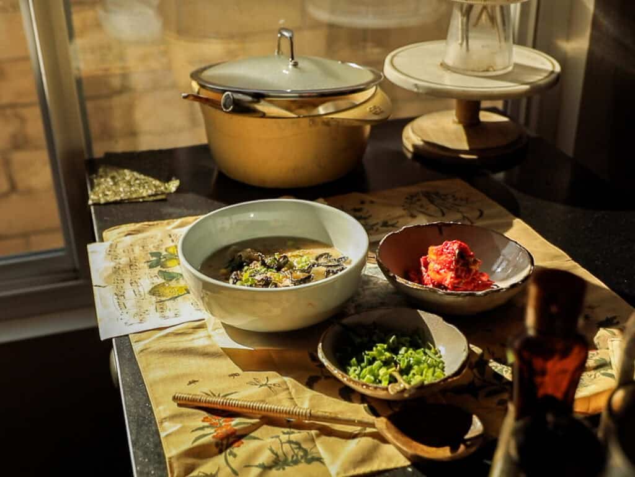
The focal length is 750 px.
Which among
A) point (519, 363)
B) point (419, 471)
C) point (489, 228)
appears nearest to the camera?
point (519, 363)

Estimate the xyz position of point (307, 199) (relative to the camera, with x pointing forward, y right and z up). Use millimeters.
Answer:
(1222, -17, 64)

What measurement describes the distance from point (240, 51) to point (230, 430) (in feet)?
2.90

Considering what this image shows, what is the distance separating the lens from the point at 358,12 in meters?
1.45

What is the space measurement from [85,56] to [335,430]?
0.91 m

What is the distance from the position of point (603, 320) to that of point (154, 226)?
0.65 meters

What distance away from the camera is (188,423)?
2.48 feet

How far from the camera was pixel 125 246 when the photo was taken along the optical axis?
1.09 metres

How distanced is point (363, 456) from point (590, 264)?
497mm

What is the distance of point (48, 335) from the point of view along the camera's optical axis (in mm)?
1460

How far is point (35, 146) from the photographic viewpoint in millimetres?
1696

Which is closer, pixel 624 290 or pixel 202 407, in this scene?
pixel 202 407

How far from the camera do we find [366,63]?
1.51 metres

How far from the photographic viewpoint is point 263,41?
4.71 feet

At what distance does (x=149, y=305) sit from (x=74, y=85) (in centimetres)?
59

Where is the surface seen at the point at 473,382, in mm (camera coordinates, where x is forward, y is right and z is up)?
(808, 168, -155)

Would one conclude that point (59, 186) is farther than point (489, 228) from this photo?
Yes

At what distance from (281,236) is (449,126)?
0.49 meters

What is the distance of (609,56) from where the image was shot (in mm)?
1390

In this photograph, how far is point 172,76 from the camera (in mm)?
1419

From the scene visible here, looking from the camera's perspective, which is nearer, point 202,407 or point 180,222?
point 202,407

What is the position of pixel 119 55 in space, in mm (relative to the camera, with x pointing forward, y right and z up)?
(1369, -361, 333)

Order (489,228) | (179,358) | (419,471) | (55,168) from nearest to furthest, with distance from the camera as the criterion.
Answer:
(419,471), (179,358), (489,228), (55,168)
